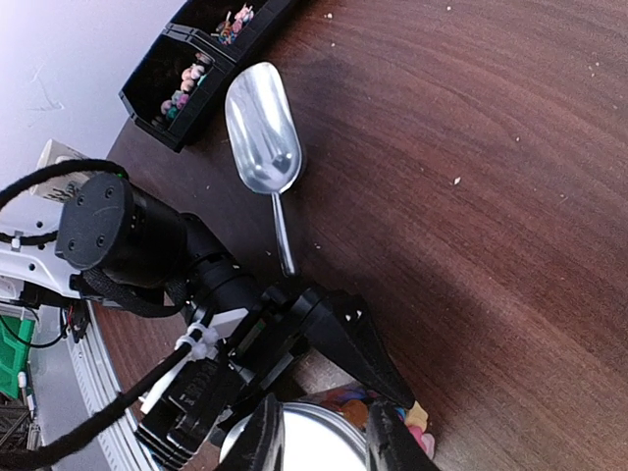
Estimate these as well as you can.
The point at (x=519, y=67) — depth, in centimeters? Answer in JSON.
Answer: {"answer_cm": 20.1}
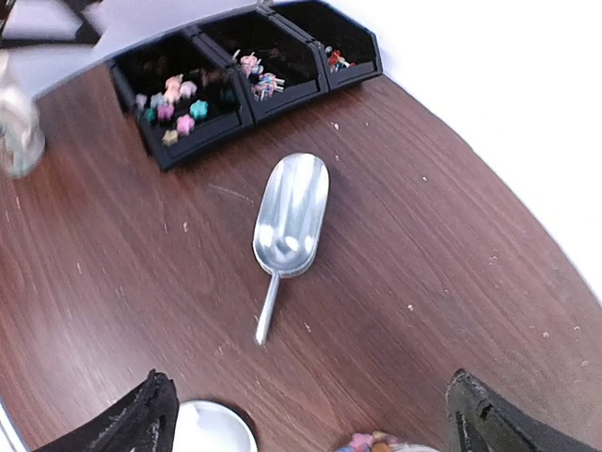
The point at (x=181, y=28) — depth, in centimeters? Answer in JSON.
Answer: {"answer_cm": 35.1}
